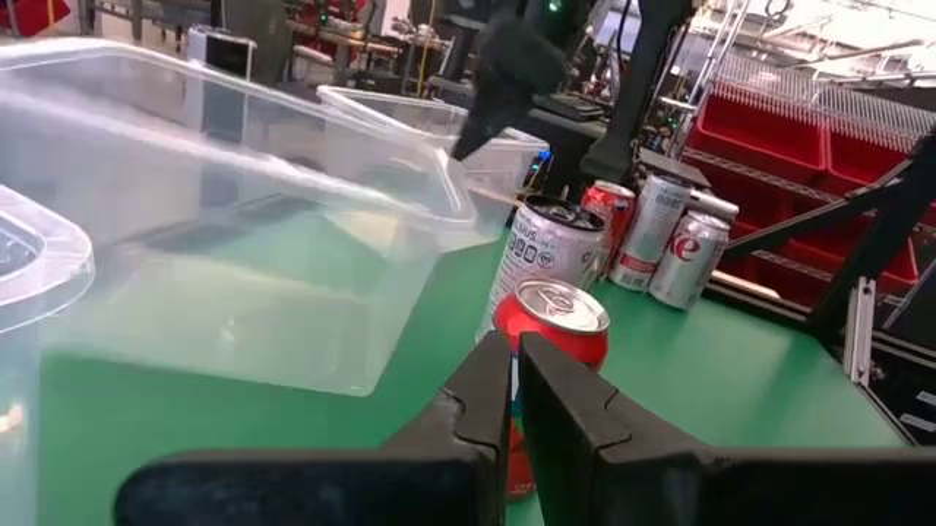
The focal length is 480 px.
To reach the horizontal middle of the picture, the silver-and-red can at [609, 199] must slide left.
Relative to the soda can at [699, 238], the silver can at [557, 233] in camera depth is closer.
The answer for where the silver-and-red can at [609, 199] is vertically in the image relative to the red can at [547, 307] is up.
